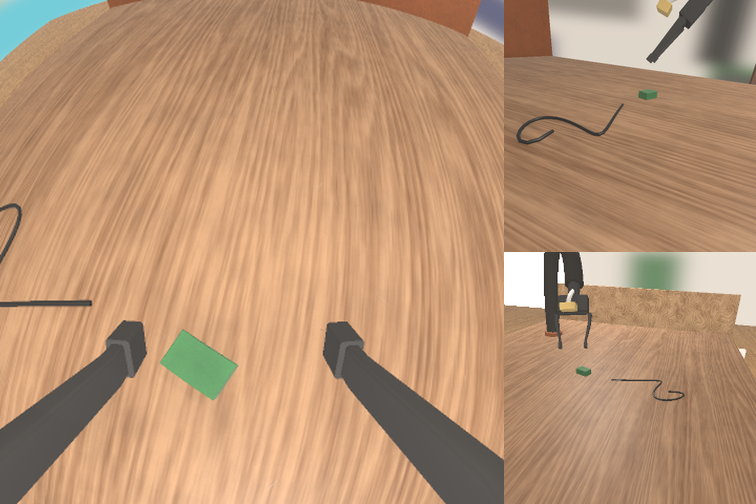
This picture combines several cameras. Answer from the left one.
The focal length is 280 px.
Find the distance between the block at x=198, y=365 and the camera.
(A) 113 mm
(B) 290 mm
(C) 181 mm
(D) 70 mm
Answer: (C)
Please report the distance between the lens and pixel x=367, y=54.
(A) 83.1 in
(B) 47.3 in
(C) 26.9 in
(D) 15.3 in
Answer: (D)
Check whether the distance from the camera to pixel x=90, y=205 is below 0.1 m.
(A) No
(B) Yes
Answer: (A)
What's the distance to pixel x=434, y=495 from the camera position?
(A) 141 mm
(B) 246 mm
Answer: (A)
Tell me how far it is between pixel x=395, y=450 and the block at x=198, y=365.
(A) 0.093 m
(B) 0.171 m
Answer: (B)
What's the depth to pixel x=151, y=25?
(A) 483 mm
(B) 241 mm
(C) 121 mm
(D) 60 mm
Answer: (A)
